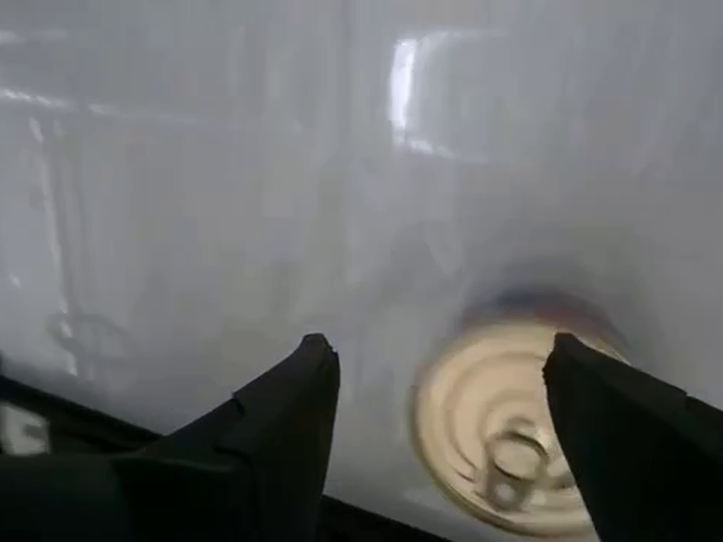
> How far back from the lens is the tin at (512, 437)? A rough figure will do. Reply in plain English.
Maybe 0.20m.
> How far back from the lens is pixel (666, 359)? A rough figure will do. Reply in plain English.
Maybe 0.21m.
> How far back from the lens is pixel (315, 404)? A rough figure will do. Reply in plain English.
Maybe 0.08m.
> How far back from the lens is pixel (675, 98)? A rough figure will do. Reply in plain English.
Maybe 0.18m.
